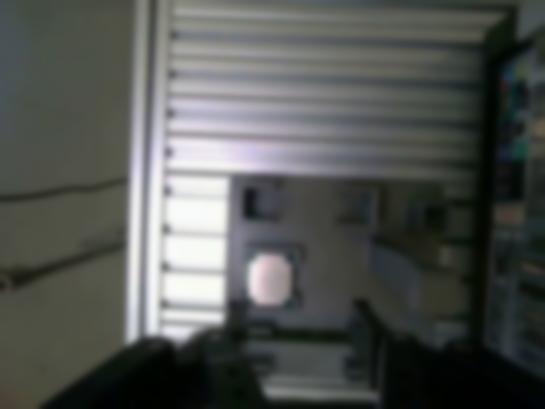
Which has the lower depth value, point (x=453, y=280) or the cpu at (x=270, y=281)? That's point (x=453, y=280).
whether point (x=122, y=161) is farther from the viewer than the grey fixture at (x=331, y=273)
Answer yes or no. Yes
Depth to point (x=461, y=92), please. The camera is 0.339 m from point (x=461, y=92).
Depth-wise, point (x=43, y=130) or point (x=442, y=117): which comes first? Point (x=442, y=117) is closer.
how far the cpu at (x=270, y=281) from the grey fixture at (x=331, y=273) Estimated: 0.064 m.
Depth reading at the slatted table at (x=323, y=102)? I'd say 0.342 m.
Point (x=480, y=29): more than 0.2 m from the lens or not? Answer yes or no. Yes
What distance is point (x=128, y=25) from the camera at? 1.154 m from the camera.
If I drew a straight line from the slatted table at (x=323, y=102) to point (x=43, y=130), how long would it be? I'd say 1.209 m.
